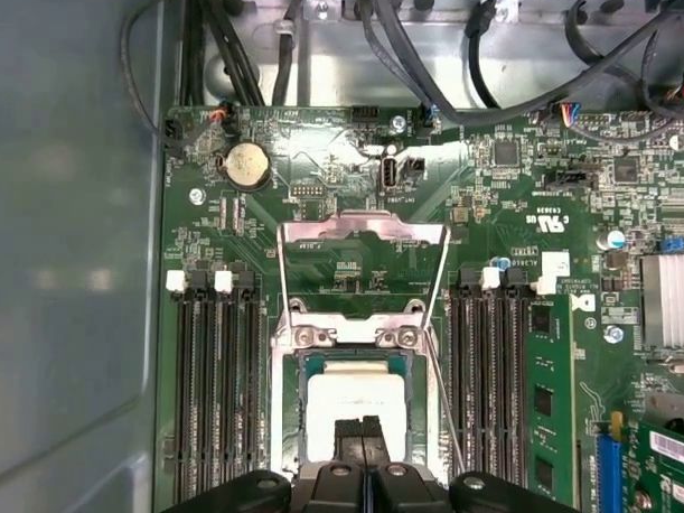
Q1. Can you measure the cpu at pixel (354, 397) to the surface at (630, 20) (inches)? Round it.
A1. about 10in

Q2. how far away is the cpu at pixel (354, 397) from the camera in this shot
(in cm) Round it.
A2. about 19cm

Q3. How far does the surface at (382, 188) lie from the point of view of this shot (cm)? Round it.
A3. about 21cm

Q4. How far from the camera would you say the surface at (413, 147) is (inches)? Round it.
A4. about 8in

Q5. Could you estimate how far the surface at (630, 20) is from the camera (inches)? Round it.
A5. about 9in

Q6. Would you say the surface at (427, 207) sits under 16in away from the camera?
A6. yes

